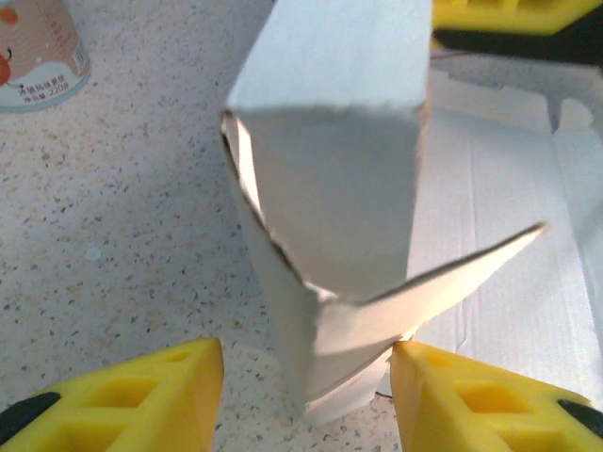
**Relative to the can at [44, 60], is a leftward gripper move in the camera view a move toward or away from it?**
Toward.

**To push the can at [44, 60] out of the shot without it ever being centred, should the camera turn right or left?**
Right.

